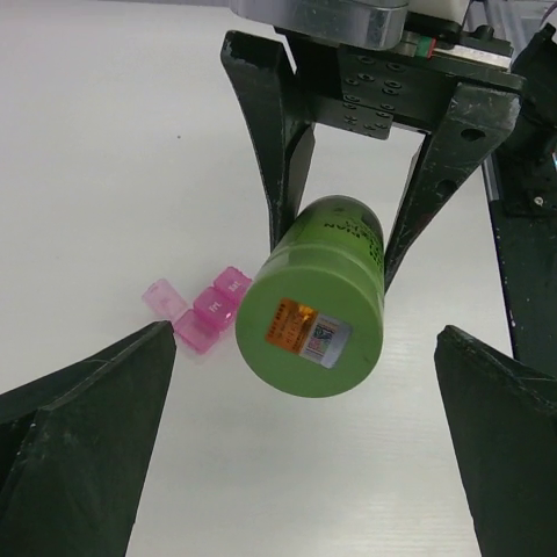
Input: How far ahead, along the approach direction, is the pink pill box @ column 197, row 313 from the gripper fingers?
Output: 0.171 m
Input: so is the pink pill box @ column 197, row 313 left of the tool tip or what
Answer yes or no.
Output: yes
